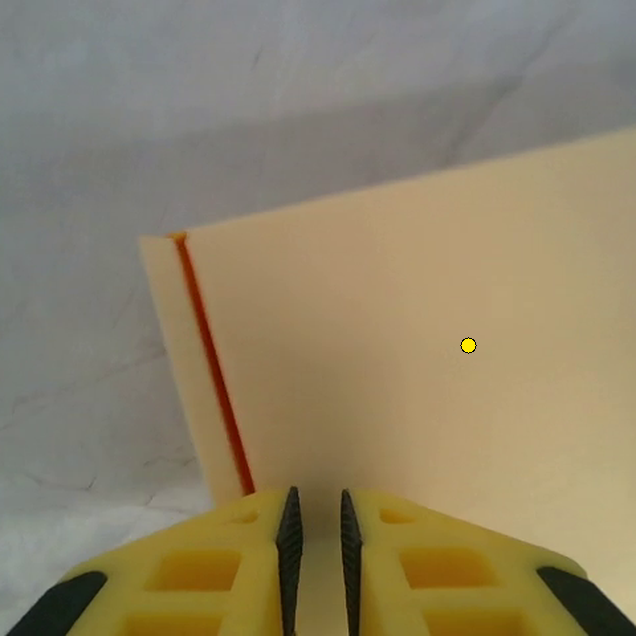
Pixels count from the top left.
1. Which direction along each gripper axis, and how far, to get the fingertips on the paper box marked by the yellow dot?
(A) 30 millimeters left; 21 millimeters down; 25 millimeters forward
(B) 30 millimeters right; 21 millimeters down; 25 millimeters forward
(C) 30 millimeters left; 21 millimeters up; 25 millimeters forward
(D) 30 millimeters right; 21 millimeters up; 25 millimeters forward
(D)
